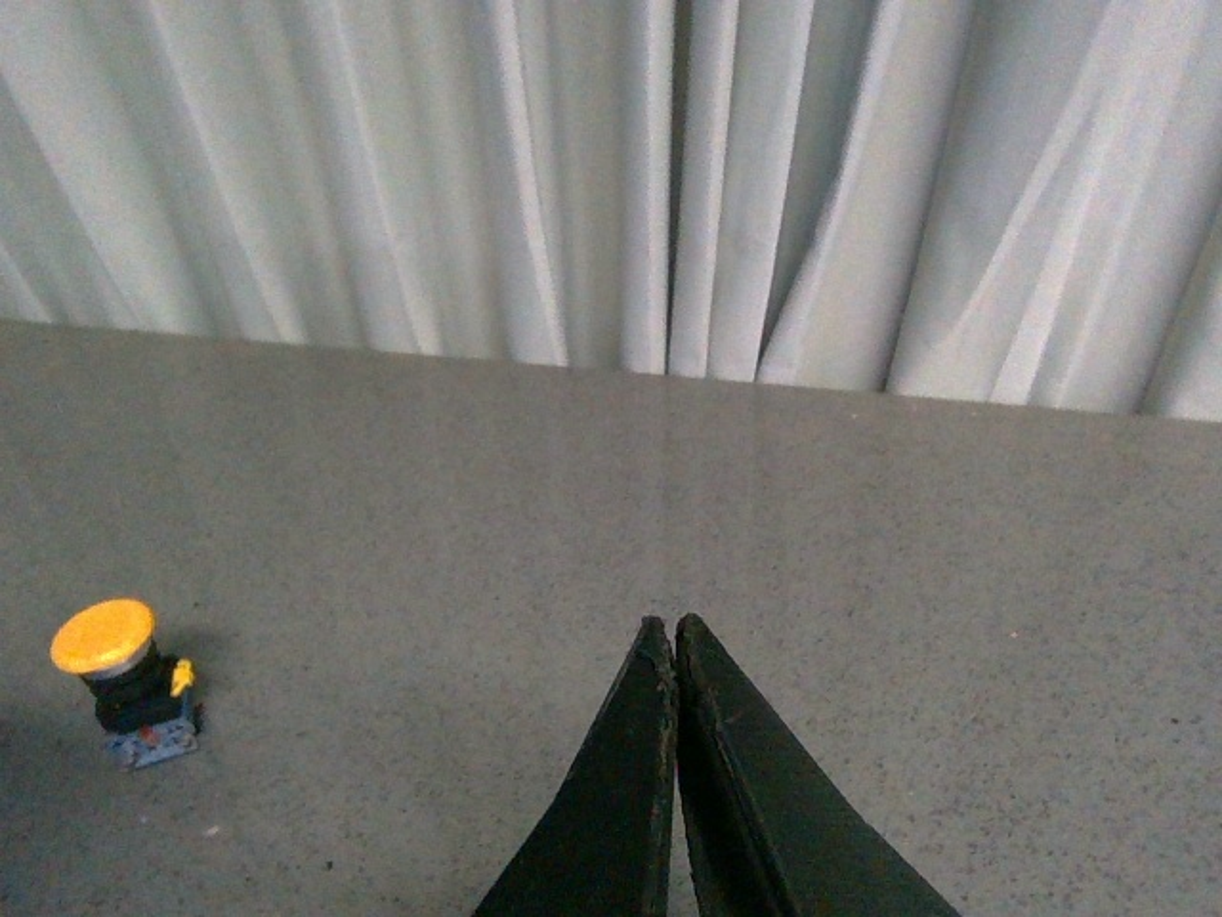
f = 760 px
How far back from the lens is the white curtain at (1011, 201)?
about 0.470 m
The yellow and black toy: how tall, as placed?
about 0.071 m
